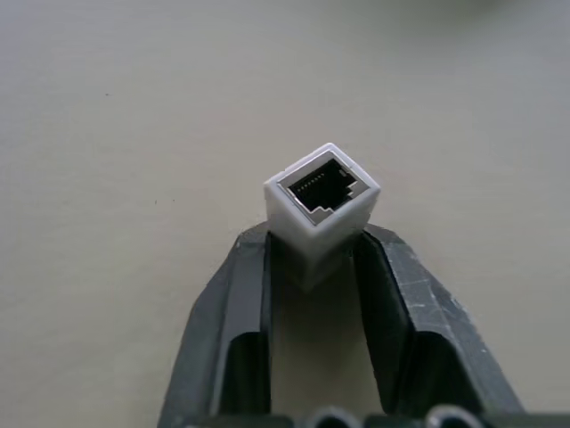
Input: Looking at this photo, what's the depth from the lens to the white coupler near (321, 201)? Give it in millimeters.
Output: 82
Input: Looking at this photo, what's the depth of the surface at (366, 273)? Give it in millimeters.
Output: 83
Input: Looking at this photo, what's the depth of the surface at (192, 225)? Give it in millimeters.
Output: 107
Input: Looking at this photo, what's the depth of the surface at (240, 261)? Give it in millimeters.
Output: 74
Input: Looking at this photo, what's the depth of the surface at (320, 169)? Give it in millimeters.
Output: 80
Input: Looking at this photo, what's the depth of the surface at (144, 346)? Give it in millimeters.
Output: 88
